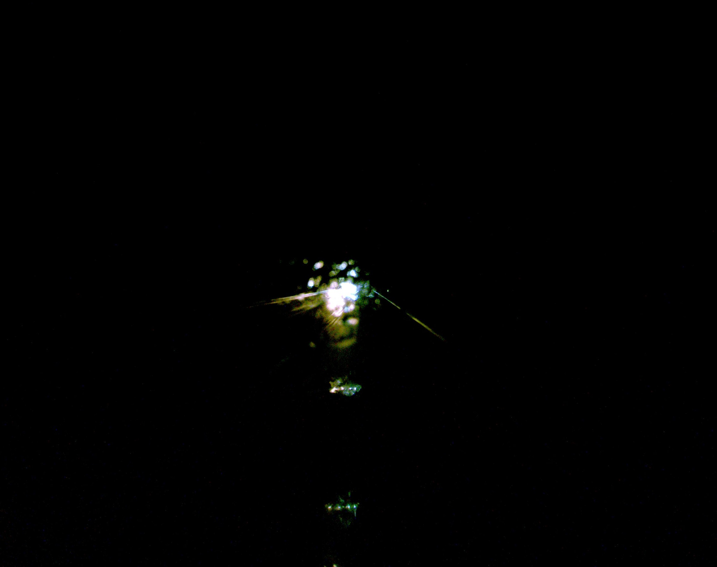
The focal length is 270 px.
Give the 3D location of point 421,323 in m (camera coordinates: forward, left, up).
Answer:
(10.24, -2.22, -1.56)

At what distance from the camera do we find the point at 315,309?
1621cm

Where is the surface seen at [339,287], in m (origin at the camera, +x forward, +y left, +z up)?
(35.88, 3.16, -0.71)

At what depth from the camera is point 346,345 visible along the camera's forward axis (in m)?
6.80

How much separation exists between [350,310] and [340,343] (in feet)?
28.8

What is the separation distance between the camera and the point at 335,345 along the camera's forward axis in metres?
6.79

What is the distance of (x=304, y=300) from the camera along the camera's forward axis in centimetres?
2564

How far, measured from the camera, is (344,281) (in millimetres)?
35934

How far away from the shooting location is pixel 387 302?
22.6 m

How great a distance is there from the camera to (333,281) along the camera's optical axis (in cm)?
3575

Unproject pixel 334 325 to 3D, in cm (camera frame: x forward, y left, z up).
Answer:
(1002, 108, -160)

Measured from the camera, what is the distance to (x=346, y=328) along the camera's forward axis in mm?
9294

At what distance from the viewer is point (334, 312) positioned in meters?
15.2

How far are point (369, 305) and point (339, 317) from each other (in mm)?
6777
